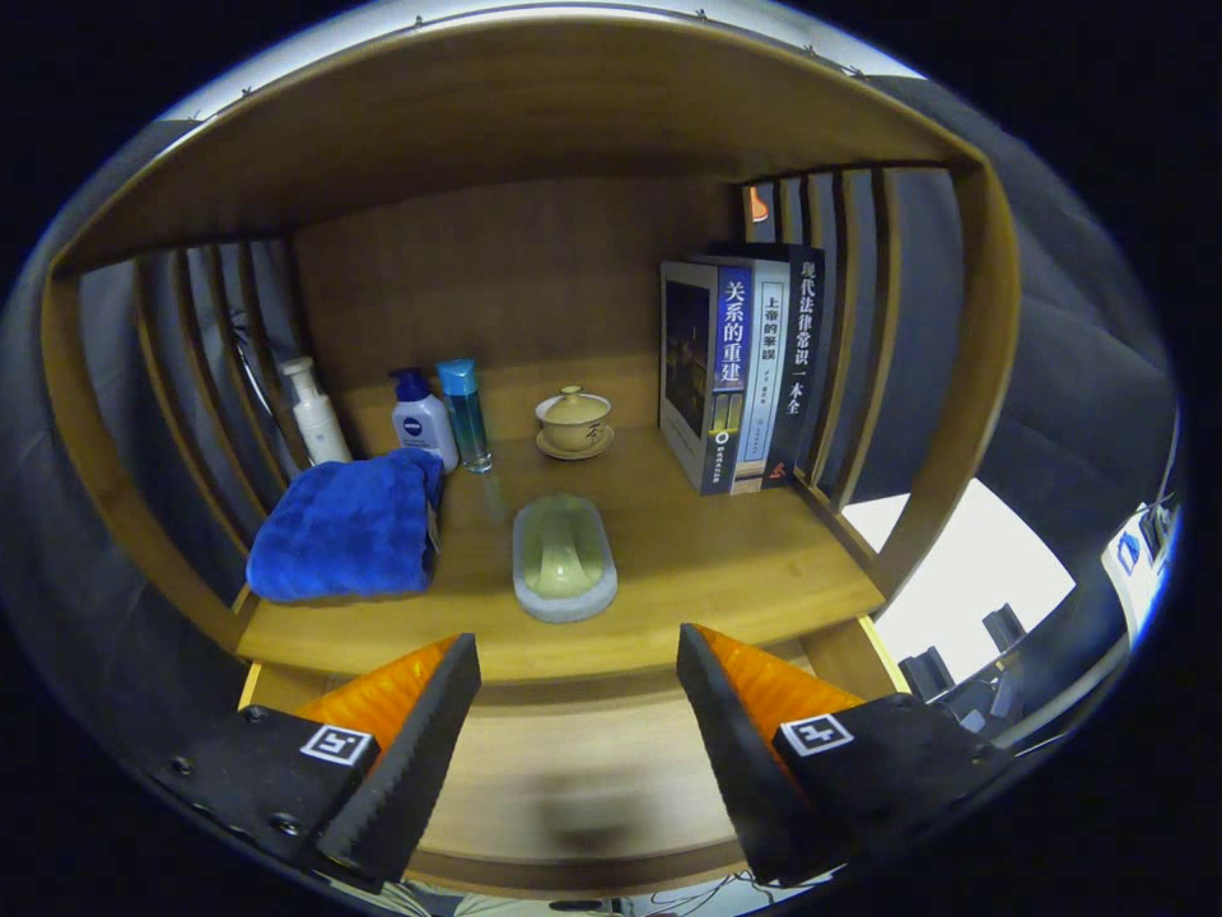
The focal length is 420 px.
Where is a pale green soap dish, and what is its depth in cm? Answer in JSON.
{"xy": [567, 558], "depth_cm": 26.0}
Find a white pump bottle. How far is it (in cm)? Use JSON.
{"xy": [313, 409], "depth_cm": 36.7}
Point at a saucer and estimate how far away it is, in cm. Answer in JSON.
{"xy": [575, 456], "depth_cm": 44.1}
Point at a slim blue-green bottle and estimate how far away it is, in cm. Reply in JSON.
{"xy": [466, 415], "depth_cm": 40.6}
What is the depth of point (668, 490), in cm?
39.6
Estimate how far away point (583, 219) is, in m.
0.363
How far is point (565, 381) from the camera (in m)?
0.475
